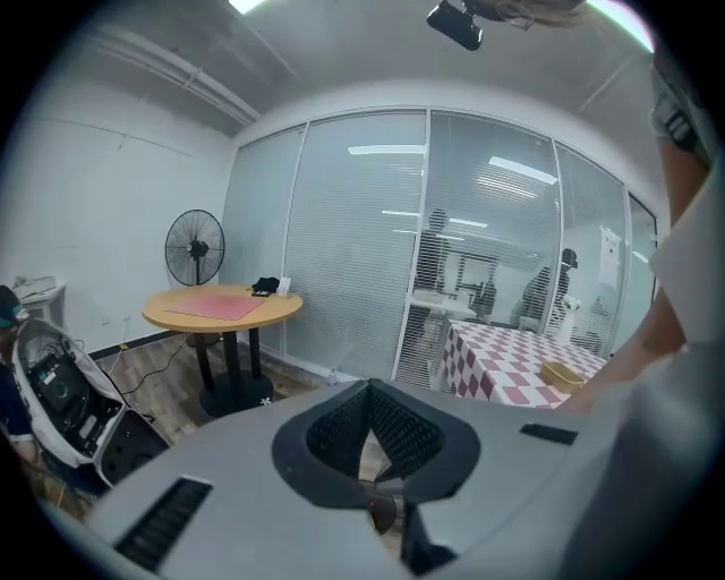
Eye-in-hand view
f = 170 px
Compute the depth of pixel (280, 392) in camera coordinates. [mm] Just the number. 1128
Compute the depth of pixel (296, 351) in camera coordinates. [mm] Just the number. 1496
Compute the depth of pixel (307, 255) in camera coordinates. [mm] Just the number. 1334
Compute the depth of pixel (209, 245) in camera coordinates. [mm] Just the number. 1415
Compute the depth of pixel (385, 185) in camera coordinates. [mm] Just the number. 1099
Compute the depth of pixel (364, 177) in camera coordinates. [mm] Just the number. 1131
